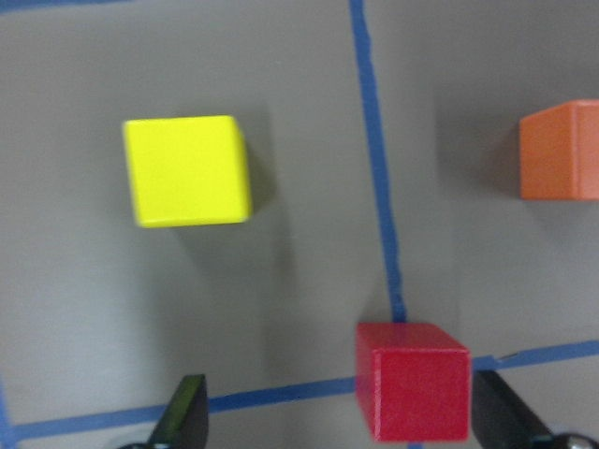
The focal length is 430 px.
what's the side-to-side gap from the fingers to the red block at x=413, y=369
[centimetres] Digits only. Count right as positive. 4.3
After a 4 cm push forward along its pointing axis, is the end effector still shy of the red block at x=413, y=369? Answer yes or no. Yes
